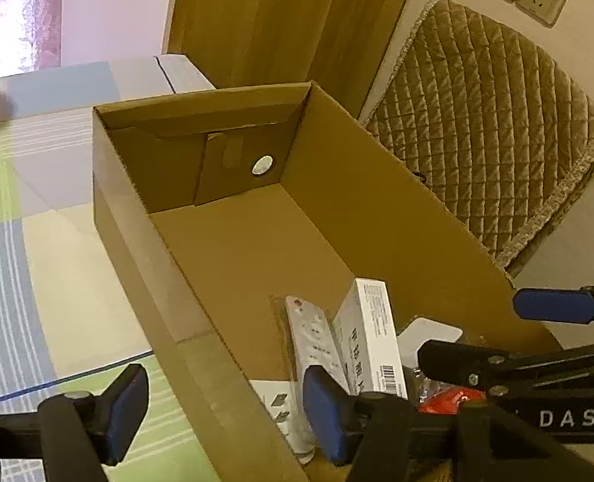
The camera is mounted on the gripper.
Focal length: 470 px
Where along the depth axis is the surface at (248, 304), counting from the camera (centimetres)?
39.6 cm
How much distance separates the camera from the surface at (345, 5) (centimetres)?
79.1 cm
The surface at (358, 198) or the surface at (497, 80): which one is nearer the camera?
the surface at (358, 198)
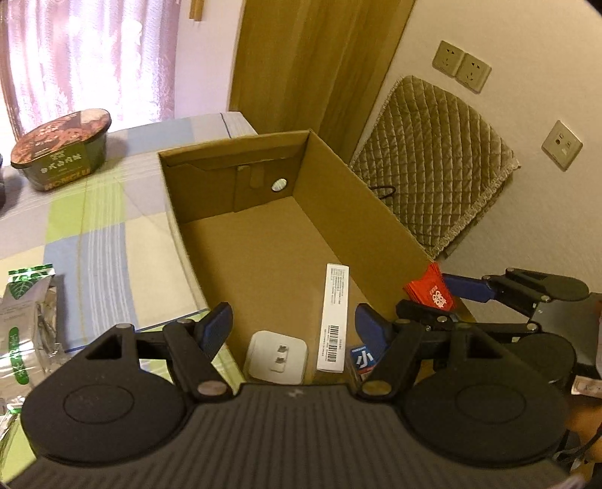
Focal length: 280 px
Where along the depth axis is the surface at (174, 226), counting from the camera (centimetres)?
22.7 cm
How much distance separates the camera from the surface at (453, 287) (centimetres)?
21.2 cm
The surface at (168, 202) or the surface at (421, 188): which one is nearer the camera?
the surface at (168, 202)
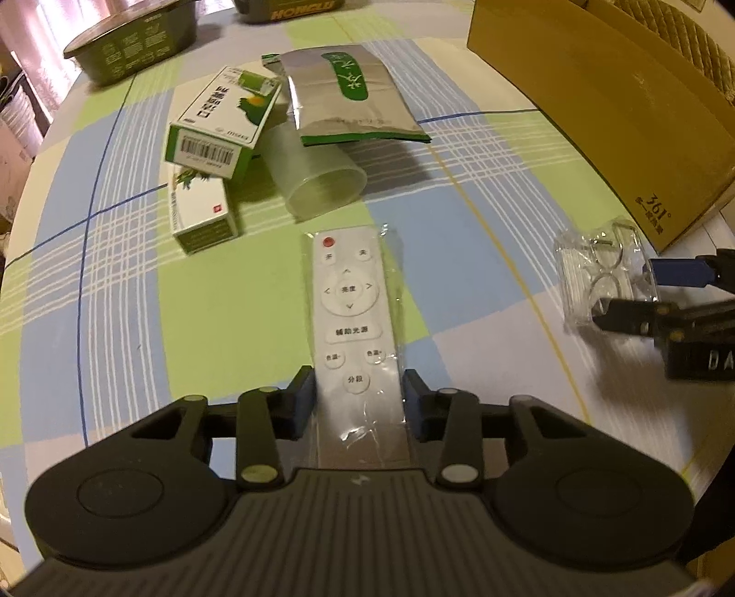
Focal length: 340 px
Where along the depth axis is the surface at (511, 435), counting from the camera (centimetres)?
8.3 cm
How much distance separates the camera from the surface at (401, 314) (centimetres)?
18.7 cm
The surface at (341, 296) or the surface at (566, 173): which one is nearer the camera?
the surface at (341, 296)
